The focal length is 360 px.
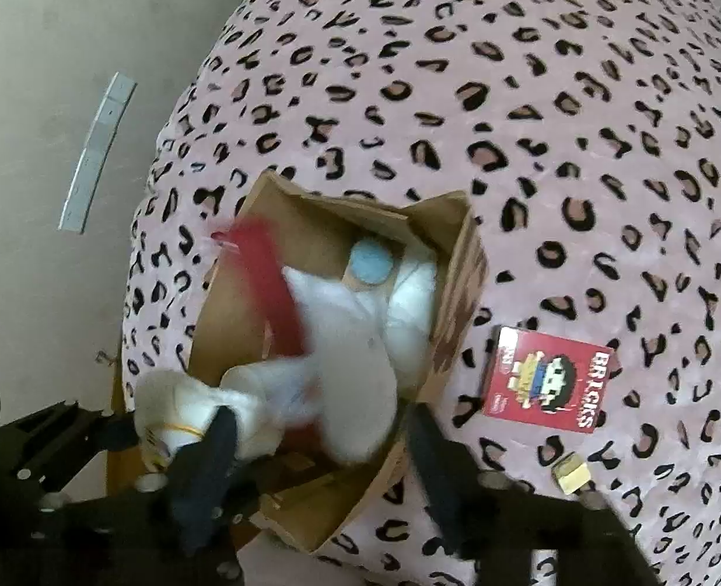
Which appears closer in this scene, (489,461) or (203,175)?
(489,461)

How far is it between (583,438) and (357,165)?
37.8 centimetres

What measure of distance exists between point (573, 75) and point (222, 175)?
1.536 feet

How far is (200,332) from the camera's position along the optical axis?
24.3 centimetres

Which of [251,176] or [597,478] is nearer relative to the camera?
[597,478]

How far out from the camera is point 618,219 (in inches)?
11.78

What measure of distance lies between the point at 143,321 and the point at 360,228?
1.213ft

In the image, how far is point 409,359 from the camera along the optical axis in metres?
0.312

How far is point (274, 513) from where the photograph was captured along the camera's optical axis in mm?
216

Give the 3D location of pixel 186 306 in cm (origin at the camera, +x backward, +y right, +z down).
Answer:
(-44.4, -23.3, 1.6)

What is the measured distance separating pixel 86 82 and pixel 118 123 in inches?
7.68

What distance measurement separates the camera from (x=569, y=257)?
0.312 m

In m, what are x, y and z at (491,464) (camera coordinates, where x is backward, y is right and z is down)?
(-0.309, 0.133, 0.165)

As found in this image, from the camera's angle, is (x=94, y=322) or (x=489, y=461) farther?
(x=94, y=322)

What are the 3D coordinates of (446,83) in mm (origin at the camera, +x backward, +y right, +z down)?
(-362, 105, -246)

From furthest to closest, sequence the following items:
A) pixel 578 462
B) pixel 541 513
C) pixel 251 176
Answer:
pixel 251 176 → pixel 578 462 → pixel 541 513

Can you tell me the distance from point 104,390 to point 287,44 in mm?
1288

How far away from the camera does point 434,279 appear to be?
0.323m

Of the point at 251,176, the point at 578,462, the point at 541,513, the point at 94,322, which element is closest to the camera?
the point at 541,513

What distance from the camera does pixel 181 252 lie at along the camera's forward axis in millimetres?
452

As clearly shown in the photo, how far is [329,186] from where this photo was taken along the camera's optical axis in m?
0.390

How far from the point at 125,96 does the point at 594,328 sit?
1.302 metres

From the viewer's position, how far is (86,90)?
70.4 cm
